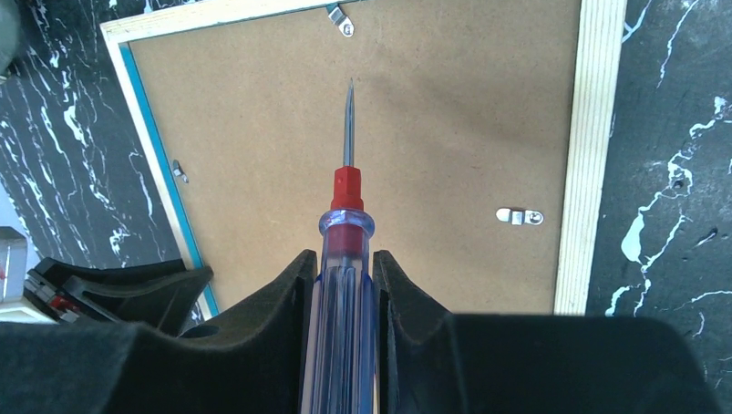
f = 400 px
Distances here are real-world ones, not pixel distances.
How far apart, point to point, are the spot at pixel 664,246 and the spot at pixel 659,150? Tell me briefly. Approximately 49 millimetres.
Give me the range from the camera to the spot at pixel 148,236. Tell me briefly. Looks like 428 millimetres.
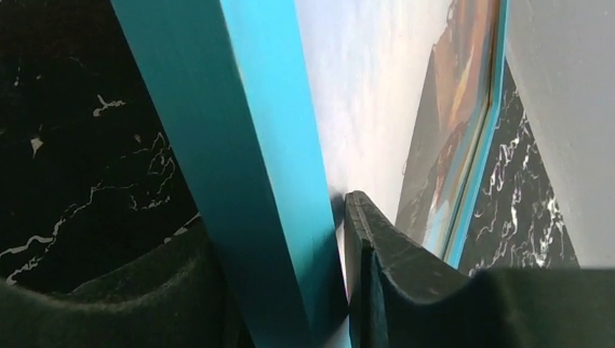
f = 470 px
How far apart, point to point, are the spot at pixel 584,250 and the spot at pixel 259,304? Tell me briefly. Approximately 749 millimetres.
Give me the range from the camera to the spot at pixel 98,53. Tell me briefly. Looks like 210 millimetres.
